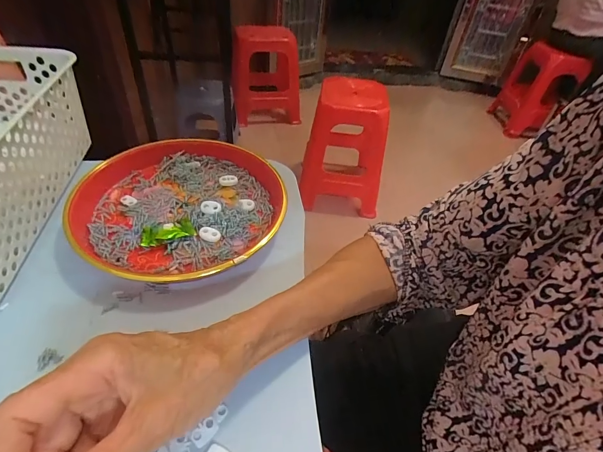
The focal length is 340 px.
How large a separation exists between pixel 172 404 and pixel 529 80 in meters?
2.51

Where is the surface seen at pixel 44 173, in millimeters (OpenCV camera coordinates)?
(-265, -55, 348)

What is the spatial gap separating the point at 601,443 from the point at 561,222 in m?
0.13

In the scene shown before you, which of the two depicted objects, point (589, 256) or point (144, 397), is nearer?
point (144, 397)

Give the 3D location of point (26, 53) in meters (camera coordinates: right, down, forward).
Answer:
(-0.324, -0.203, 0.397)

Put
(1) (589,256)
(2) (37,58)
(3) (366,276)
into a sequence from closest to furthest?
(1) (589,256)
(3) (366,276)
(2) (37,58)

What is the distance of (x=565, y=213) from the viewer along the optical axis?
0.733ft

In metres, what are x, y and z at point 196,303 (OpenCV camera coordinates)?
(-0.096, 0.070, 0.308)

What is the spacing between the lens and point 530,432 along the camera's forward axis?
24.5 centimetres

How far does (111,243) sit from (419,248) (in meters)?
0.31

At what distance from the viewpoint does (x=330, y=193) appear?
1.50 m

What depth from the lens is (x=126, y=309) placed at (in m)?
0.30

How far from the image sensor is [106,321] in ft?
0.95

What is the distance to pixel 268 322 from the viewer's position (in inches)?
9.33

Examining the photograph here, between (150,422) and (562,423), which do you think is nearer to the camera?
(150,422)

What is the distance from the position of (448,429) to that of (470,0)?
2697 mm

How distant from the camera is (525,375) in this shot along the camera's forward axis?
250 mm

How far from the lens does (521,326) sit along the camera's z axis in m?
0.24

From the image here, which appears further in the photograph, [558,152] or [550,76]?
[550,76]

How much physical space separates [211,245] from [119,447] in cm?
20.4

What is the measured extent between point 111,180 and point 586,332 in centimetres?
46.6

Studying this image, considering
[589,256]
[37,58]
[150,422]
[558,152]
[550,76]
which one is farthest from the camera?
[550,76]

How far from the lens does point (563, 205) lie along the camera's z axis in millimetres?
223
